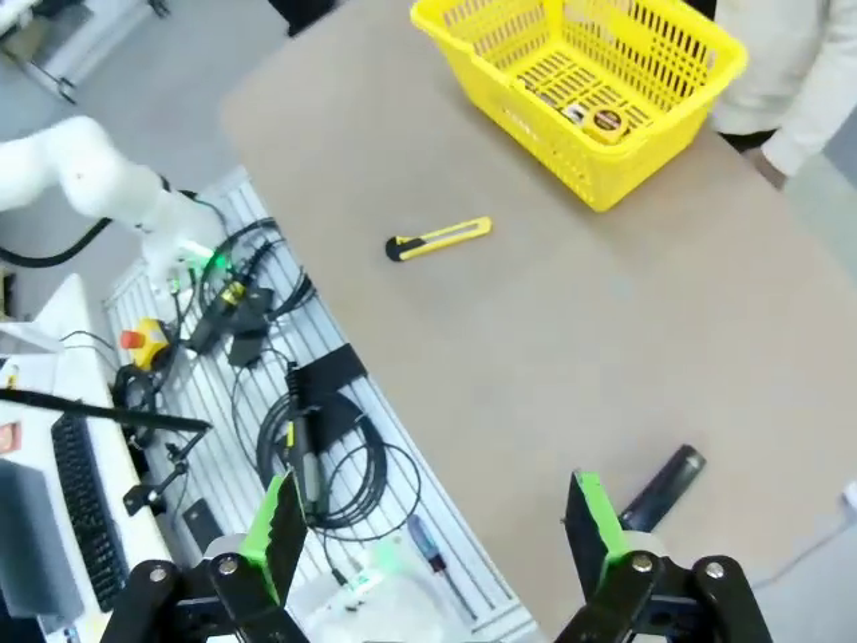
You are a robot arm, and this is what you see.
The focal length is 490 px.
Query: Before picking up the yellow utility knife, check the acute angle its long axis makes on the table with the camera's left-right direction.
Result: 7°
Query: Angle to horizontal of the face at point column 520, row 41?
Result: 82°
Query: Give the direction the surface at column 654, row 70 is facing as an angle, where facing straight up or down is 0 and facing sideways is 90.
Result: 83°
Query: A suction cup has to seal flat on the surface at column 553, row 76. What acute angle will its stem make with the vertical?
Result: 1°
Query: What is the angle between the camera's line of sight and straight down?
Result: 22°
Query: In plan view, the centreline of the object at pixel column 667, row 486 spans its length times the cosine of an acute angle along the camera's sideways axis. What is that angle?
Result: 44°
